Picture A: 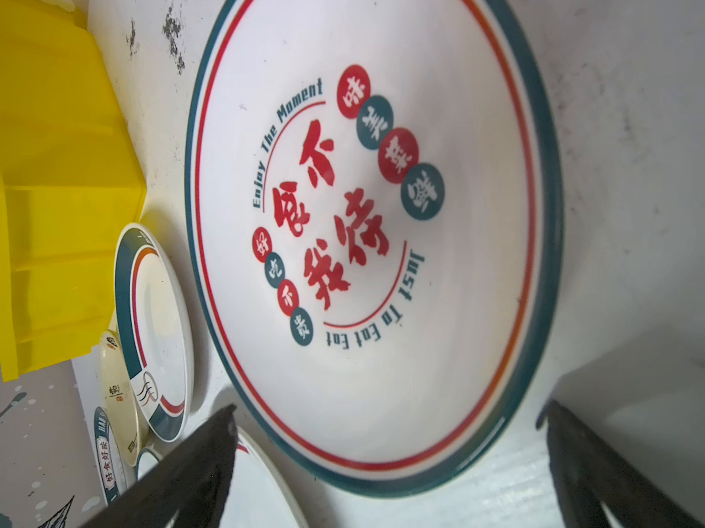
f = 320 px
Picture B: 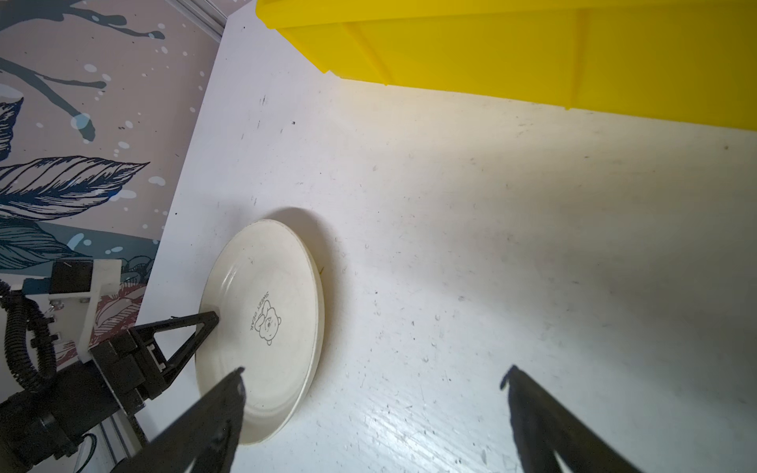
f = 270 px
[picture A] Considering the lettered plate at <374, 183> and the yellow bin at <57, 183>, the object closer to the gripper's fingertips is the lettered plate.
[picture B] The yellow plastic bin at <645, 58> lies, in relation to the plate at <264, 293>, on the right side of it in the image.
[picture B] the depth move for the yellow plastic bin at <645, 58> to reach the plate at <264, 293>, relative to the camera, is farther
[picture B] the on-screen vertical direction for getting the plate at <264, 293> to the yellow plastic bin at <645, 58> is up
